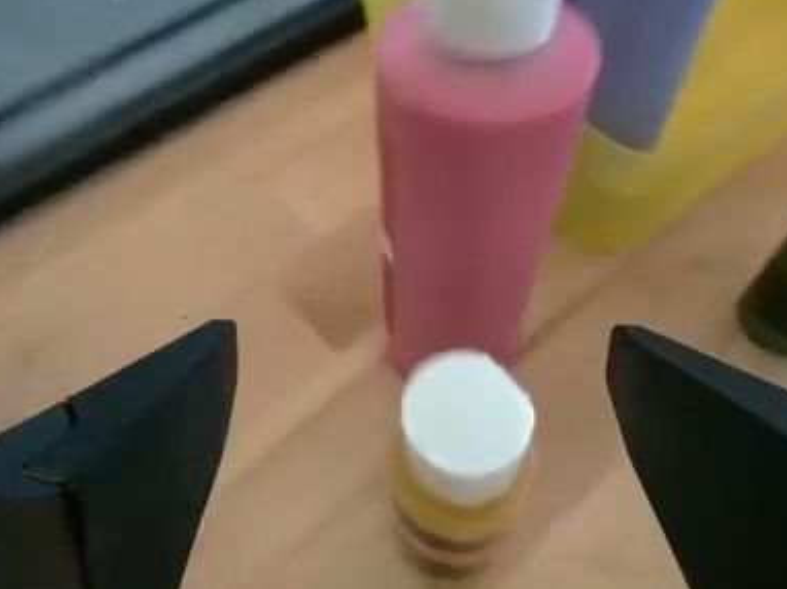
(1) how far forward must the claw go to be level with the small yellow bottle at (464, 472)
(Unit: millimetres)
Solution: 9 mm.
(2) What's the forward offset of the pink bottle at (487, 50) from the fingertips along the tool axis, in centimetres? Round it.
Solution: 4 cm.
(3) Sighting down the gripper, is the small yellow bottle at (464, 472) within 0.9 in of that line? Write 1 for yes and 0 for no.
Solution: 0
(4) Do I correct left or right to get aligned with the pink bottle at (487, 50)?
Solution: Right.
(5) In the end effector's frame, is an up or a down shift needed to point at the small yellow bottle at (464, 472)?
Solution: Down.
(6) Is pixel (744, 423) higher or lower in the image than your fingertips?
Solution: Lower.
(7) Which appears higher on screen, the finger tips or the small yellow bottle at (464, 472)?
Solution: The finger tips.
